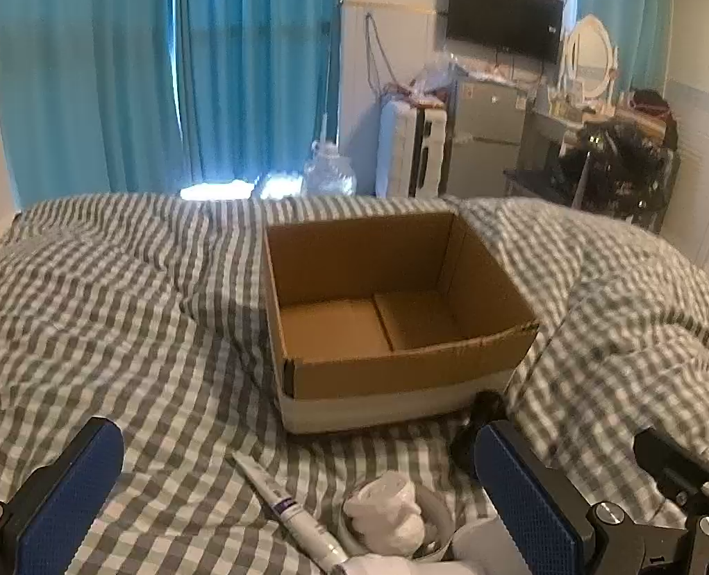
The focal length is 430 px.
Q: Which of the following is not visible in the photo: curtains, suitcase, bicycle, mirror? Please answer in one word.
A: Bicycle
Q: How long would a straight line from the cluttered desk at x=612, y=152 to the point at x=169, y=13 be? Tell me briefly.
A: Straight line: 2.23 m.
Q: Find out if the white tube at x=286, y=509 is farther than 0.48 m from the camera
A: No.
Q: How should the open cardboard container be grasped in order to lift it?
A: Grip an upper edge firmly.
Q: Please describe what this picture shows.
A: The picture shows a bedroom viewed from over a bed with a checked cover, on which an open cardboard box and several small items rest between the dark gripper parts at the edges.
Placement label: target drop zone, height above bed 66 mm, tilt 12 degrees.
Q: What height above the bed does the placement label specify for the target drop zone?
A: The specified height above the bed is 66 mm.
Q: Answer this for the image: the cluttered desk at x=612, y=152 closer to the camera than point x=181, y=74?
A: Yes.
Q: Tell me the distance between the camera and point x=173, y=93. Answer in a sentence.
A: The camera is 2.05 m from point x=173, y=93.
